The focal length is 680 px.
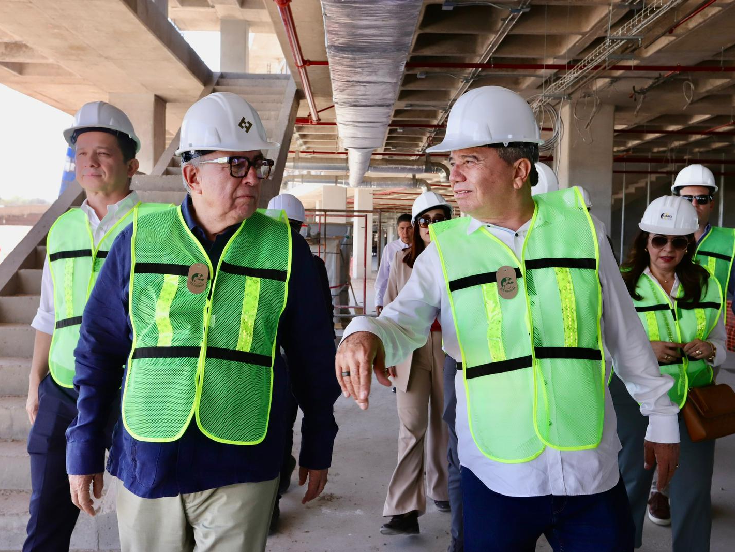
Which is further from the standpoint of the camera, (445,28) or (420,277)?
(445,28)

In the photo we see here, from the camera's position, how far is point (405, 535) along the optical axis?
162 inches

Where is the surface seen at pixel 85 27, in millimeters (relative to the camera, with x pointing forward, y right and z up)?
(8272, -3464, 3048)

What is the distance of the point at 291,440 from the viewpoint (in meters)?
4.29

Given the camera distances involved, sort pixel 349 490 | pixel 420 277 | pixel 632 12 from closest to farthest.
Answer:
pixel 420 277
pixel 349 490
pixel 632 12

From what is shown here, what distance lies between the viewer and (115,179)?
3.07 m

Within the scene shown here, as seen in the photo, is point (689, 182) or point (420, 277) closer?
point (420, 277)

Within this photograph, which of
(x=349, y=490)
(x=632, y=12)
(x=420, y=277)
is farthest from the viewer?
(x=632, y=12)

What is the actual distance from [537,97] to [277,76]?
528 centimetres

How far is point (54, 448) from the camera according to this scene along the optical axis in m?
2.75

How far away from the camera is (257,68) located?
2798 cm

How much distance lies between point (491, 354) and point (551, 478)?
373 millimetres

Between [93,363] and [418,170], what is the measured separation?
17.5 meters

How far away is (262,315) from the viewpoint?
2056 mm

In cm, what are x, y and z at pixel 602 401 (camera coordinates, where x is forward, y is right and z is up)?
(196, 68, -36)

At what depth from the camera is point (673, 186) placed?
444cm

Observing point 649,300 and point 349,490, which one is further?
point 349,490

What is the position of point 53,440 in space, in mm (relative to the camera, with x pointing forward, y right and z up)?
(2754, -1285, -672)

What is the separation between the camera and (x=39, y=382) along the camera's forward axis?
3.06 meters

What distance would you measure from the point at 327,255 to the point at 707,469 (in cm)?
1049

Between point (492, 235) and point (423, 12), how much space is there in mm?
6349

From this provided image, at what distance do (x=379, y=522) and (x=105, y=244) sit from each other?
2.54 metres

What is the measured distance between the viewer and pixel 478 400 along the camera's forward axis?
6.41ft
